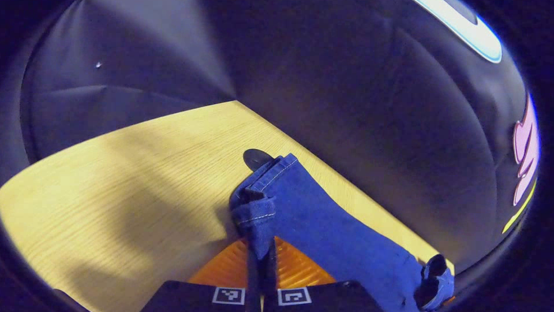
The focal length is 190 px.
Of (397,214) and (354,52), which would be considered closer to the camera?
(354,52)

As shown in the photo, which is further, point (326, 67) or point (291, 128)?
point (291, 128)

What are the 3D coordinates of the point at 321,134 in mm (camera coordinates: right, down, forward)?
(71, -39, 288)

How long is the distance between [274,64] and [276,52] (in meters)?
0.021

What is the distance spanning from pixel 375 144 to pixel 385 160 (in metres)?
0.037

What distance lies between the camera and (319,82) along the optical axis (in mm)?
235

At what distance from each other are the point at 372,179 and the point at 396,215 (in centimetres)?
13.1

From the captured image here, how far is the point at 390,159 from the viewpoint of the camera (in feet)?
0.842

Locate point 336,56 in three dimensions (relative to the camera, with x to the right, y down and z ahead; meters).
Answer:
(0.080, -0.147, 0.201)

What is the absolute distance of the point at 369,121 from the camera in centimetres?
23.9

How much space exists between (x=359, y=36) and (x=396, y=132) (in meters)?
0.159

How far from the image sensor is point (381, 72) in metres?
0.188

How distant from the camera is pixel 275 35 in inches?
8.24

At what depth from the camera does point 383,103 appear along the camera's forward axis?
0.213 m

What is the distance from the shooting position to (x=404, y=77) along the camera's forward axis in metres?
0.176

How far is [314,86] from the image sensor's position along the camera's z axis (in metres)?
0.242

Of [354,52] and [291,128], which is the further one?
[291,128]
